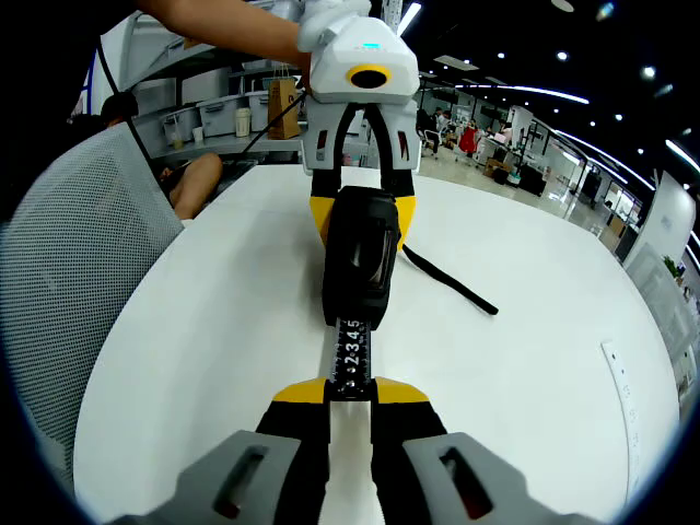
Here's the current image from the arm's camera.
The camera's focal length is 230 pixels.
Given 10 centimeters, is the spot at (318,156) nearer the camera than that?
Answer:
No
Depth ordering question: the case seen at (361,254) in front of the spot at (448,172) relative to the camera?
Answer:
Yes
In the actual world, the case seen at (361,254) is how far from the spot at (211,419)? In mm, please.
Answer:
150 millimeters
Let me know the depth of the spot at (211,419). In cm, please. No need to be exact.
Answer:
11 centimeters
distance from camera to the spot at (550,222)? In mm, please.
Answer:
464 millimeters
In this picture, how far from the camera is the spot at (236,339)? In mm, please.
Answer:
155 millimeters
